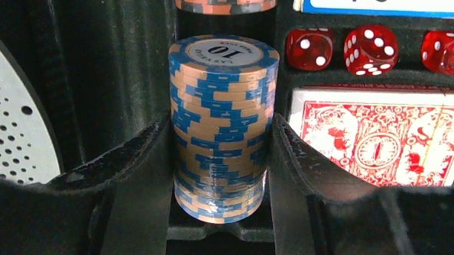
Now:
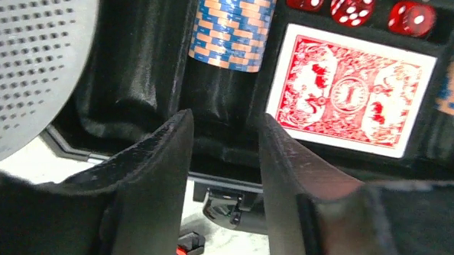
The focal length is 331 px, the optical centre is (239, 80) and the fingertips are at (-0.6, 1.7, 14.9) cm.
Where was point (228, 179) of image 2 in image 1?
out of view
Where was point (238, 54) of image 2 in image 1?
[233, 154]
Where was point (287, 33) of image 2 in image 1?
[293, 100]
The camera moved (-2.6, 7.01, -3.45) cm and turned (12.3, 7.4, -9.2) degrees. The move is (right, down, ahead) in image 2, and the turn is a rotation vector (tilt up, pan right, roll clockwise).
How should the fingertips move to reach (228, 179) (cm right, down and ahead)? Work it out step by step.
In image 1: out of view, so can't triangulate
Depth by eye: about 17.4 cm
Right of the camera = (x - centre x) * depth / focal length = (228 - 239) * 17.4 / 331 = -0.6 cm
Down from the camera = (y - centre y) * depth / focal length = (179 - 80) * 17.4 / 331 = 5.2 cm
Offset = (right, down, depth) - fingertips = (-0.6, 5.2, 17.4) - (-0.6, 1.7, 14.9) = (0.0, 3.5, 2.5) cm
Between the fingers? no
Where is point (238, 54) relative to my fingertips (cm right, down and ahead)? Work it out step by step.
In image 1: (233, 154)
Lens distortion: small
With the camera's turn undone = (233, 154) rotated by (-12.3, -7.4, 9.2) degrees = (169, 229)
Parallax in y = 229 - 54 = 175 px
Pixels from centre = 229 - 80 = 149 px
Depth = (focal length * move down - pixels from centre * move ahead) / parallax = (331 * 7.01 - 149 * (-3.45)) / 175 = (2320.31 - (-514.05)) / 175 = 2834.36 / 175 = 16.2 cm
Right of the camera = (x - centre x) * depth / focal length = (238 - 239) * 16.2 / 331 = 0.0 cm
Down from the camera = (y - centre y) * depth / focal length = (54 - 80) * 16.2 / 331 = -1.3 cm
Offset = (right, down, depth) - fingertips = (0.0, -1.3, 16.2) - (-0.6, 1.7, 14.9) = (0.6, -3.0, 1.3) cm
Between the fingers? no
